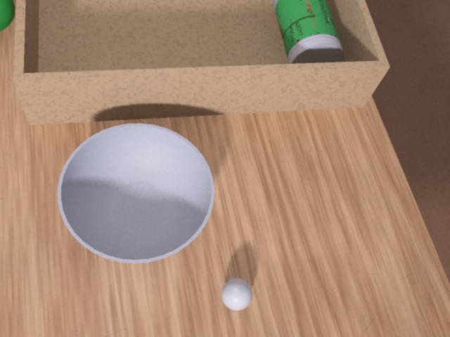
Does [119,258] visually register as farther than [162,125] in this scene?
No

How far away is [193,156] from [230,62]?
16.4 centimetres

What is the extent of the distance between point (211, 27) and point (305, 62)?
130mm

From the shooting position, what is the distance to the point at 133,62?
1.932 feet

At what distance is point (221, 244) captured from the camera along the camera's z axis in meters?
0.503

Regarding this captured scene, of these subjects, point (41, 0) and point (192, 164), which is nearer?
point (192, 164)

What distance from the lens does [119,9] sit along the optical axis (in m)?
0.624

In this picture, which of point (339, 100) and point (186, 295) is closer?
point (186, 295)

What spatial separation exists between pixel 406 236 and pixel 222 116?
0.237m

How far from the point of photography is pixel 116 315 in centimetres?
45.8

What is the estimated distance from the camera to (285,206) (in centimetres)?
53.3

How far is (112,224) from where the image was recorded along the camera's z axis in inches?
19.41

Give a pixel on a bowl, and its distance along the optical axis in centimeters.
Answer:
[136,193], 51.2 centimeters

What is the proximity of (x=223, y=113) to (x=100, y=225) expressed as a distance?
0.186 meters

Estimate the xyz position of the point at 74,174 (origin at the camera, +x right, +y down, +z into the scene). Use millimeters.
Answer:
(-142, 6, 480)

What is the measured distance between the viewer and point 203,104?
55.2 centimetres

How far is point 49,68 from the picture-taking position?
1.867 feet

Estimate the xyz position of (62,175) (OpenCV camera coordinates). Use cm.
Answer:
(-14.8, 0.6, 46.3)
